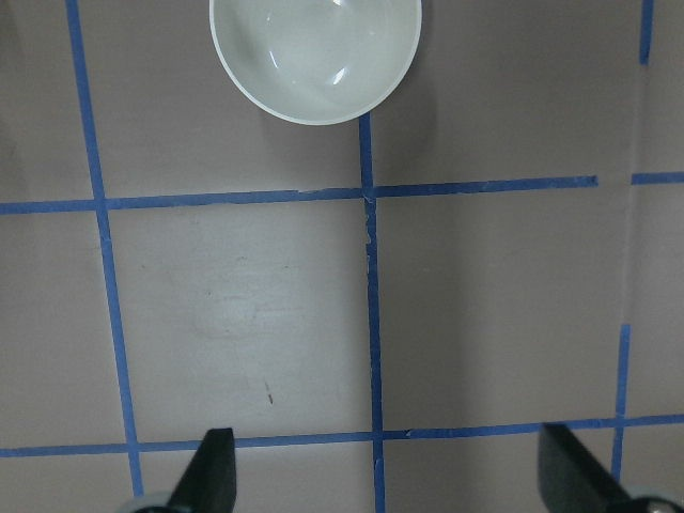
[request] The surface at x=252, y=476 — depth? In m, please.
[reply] 0.455
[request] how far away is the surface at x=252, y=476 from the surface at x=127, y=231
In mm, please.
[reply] 247
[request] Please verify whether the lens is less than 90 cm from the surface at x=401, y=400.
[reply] yes
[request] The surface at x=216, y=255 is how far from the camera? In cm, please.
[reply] 42.4
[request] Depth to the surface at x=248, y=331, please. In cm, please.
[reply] 43.5
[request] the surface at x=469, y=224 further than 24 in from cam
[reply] no
